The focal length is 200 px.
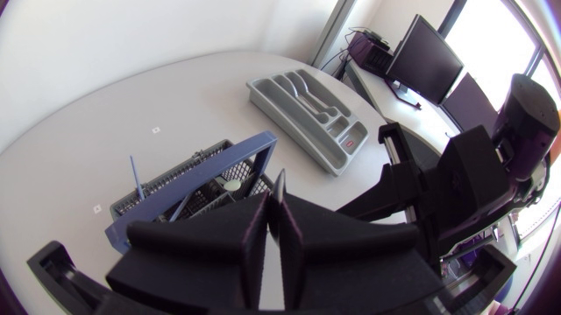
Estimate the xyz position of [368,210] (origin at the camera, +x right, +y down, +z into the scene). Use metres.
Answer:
(0.067, 0.047, 0.121)

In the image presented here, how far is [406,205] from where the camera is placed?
11.7cm

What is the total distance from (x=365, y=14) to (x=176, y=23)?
1.694m

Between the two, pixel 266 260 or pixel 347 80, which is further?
pixel 347 80

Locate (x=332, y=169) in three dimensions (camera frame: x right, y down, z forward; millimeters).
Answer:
(148, 65, 470)

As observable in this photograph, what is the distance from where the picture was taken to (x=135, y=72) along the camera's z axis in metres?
0.510

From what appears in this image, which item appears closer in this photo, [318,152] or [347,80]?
[318,152]

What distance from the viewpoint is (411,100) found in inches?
46.81

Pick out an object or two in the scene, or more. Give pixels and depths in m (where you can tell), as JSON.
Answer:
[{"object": "basket", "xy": [202, 178], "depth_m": 0.161}, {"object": "organizer", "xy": [306, 114], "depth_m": 0.554}, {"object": "spoon", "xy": [280, 185]}]

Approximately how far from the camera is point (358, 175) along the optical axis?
21.06 inches

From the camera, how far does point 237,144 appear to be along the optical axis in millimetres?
198

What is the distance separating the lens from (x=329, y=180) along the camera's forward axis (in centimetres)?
49.0

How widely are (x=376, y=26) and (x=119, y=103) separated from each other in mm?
2201

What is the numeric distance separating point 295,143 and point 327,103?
256 mm

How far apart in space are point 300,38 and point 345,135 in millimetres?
763

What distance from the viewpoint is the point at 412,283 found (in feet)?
0.085

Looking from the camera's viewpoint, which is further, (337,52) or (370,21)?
(370,21)

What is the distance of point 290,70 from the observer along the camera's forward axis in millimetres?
667
